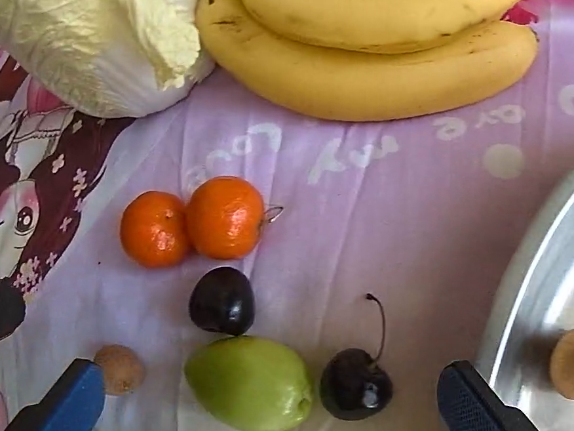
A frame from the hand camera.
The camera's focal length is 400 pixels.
After swapping the positions of the glossy dark cherry at (x=356, y=389) and the green fruit at (x=251, y=389) in an editor, which side of the glossy dark cherry at (x=356, y=389) is the green fruit at (x=251, y=389) on, right or left?
a) right
b) left
a) right
If pixels are streamed from the bottom row upward, does the green fruit at (x=251, y=389) arrive before the stemless cherry at (x=223, y=300)?
a) no
b) yes
b) yes
Drawing a vertical line through the green fruit at (x=251, y=389), how many of the glossy dark cherry at (x=356, y=389) and the green fruit at (x=251, y=389) lie strictly to its left in the picture: none or one?
a) none
b) one
a) none
